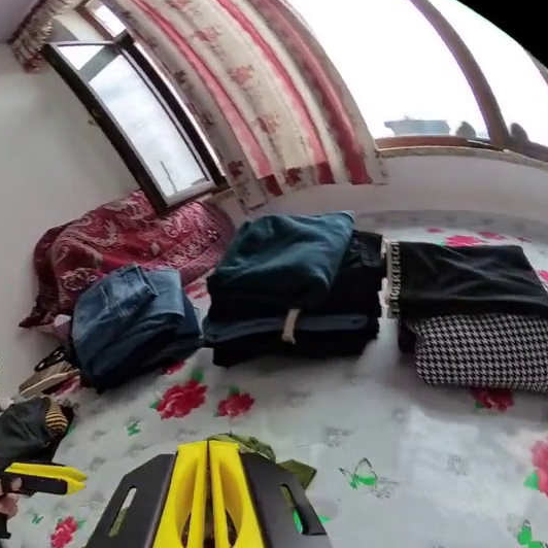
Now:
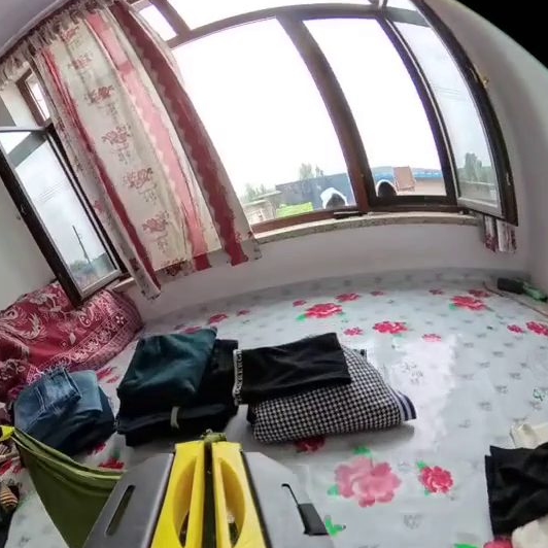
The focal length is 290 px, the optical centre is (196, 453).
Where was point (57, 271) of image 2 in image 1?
[139, 178]
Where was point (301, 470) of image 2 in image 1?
[484, 436]
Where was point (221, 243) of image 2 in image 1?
[340, 154]
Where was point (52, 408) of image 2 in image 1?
[117, 309]
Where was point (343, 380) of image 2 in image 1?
[546, 311]
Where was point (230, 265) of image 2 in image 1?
[348, 182]
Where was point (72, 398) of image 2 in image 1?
[145, 296]
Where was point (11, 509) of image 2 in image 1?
[59, 433]
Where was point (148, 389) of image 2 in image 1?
[256, 278]
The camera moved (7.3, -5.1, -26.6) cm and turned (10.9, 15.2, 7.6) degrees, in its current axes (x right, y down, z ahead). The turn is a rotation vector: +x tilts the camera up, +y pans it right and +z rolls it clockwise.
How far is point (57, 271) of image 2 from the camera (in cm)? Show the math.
Match in image 1: (139, 178)
Lens distortion: too large to triangulate
Depth ≈ 147.6 cm
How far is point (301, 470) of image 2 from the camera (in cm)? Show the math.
Match in image 1: (484, 436)
Lens distortion: too large to triangulate
Depth ≈ 65.9 cm
